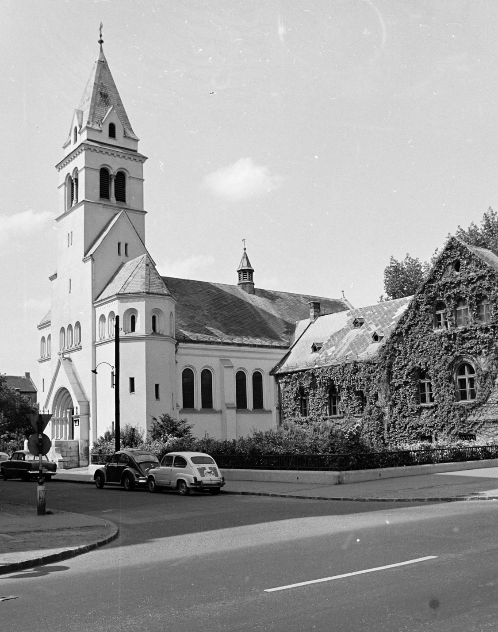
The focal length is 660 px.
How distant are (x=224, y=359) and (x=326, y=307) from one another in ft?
52.4

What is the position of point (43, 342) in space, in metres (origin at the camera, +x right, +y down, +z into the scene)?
(-18.84, 2.40, 60.34)

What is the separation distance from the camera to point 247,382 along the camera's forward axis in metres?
53.9

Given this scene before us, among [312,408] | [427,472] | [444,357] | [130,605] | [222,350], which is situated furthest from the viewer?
[222,350]

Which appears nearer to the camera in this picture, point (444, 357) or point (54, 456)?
point (444, 357)

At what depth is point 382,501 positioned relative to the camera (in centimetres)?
1809

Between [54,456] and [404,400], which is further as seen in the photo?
[54,456]

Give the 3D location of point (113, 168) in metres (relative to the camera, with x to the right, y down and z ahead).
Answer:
(-11.30, -12.30, 55.18)

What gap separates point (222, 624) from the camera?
6.28 metres

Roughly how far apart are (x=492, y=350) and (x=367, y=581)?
89.2 ft

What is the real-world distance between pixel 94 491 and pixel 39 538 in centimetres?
1423

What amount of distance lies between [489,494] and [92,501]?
12536 millimetres

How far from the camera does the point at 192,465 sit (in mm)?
23203

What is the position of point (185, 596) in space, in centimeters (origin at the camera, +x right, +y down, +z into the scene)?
(-73, 323, 755)

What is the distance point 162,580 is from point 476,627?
427 cm

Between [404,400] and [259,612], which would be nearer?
[259,612]

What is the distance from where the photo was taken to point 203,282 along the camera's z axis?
197ft

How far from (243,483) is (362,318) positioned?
70.8 feet

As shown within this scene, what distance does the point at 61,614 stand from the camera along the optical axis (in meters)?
7.02

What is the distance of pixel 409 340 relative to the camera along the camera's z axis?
36.8 metres

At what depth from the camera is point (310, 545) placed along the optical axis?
1079 centimetres

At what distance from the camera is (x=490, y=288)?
3333 cm

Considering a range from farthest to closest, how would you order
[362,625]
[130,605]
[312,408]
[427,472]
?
[312,408]
[427,472]
[130,605]
[362,625]
